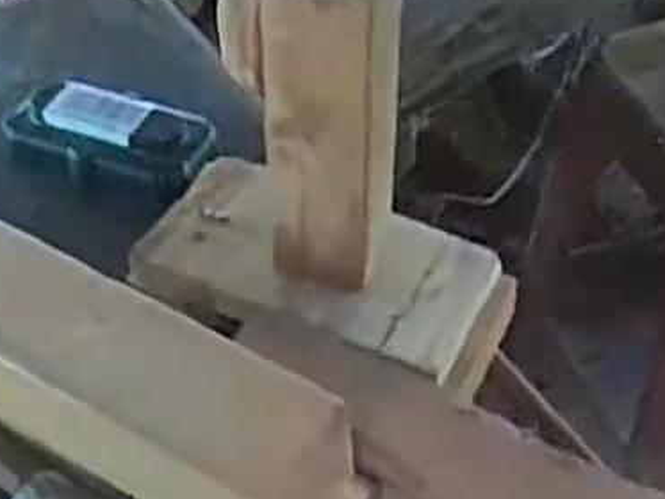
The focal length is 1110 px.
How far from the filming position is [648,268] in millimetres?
1072

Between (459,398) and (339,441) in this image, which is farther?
(459,398)

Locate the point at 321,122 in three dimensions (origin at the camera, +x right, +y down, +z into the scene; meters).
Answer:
(-0.004, -0.042, 0.374)

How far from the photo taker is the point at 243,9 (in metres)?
0.356

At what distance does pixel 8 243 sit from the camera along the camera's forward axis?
14.85 inches

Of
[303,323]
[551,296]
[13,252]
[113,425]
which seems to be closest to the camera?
[113,425]

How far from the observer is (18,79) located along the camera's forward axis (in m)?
0.584

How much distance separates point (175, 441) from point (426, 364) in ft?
0.382

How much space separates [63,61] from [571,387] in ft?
2.404

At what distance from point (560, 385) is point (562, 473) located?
83.3 centimetres

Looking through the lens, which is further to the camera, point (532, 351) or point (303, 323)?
point (532, 351)

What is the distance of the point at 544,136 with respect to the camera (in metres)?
1.130

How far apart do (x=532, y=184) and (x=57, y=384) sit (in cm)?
86.7

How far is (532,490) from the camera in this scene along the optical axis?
0.357 metres

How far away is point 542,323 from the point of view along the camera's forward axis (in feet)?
3.874

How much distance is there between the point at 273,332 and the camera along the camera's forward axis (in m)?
0.422

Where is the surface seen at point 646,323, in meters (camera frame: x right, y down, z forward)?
(0.305, 0.072, 1.089)

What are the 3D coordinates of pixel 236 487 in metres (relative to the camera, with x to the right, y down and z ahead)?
(-0.028, 0.068, 0.315)

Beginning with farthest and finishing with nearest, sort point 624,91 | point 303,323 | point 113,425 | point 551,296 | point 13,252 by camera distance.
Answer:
point 551,296, point 624,91, point 303,323, point 13,252, point 113,425

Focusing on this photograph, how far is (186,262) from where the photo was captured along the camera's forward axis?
0.450 m

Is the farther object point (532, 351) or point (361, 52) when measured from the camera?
point (532, 351)

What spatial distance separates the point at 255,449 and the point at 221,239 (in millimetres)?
150

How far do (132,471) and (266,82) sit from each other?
0.133 m
